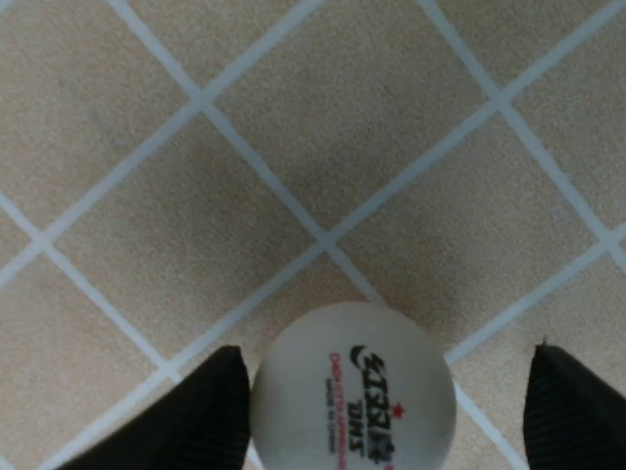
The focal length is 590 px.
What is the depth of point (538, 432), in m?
0.11
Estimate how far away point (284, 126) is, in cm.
12.4
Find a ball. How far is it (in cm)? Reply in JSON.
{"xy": [355, 407], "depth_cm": 9.9}
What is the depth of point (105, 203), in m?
0.13
